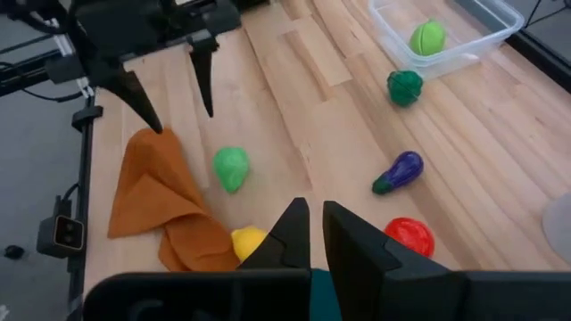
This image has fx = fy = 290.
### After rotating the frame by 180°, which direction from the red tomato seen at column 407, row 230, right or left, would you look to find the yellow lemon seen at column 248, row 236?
right

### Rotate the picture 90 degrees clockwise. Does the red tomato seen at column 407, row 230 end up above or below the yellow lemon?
below

